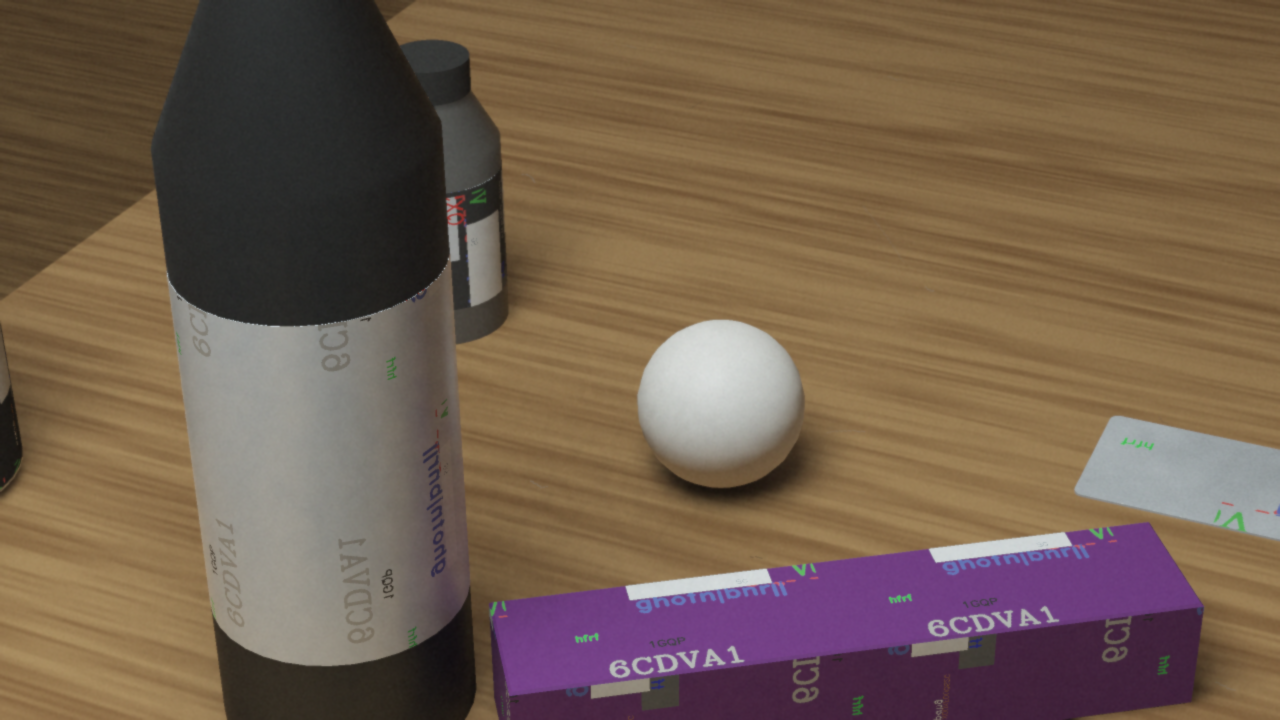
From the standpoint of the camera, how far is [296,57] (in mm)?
583

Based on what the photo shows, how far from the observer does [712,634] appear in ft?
2.22

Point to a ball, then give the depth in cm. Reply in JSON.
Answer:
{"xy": [721, 403], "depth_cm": 77.2}

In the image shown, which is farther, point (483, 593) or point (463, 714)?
point (483, 593)

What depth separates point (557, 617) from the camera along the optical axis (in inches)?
26.96

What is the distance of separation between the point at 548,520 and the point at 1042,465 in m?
0.17

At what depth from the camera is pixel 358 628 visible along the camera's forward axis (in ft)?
2.16

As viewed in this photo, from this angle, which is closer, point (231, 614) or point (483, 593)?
point (231, 614)

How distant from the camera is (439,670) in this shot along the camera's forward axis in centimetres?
68.2

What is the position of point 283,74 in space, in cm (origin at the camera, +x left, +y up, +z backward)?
(8.8, 7.1, -58.3)

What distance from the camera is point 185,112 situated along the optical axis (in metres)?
0.59

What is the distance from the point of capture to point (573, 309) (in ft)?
3.00

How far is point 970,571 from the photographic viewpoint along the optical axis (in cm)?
70.1

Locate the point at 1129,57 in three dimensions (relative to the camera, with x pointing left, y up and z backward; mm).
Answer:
(-231, 143, -1113)

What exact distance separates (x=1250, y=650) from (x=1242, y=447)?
115 millimetres

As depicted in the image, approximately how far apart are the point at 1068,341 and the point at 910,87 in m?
0.23

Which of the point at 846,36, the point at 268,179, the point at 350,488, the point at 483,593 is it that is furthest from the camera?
the point at 846,36

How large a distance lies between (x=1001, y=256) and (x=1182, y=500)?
179 millimetres
